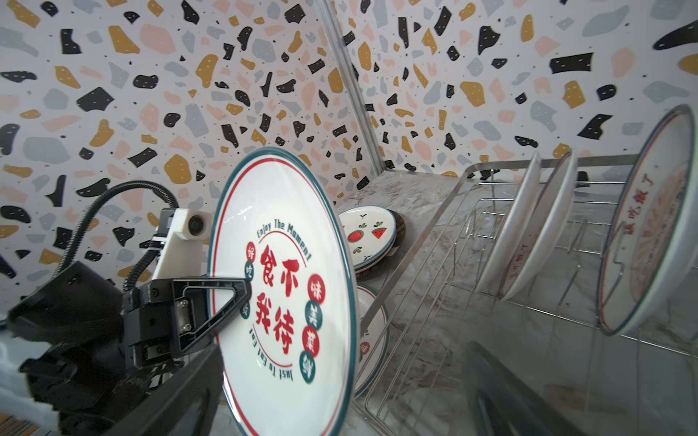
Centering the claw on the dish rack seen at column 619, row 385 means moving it 268 millimetres right and 155 millimetres down.
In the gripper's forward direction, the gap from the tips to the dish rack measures 77 millimetres.
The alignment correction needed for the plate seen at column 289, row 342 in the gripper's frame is 37 millimetres left and 68 millimetres down.
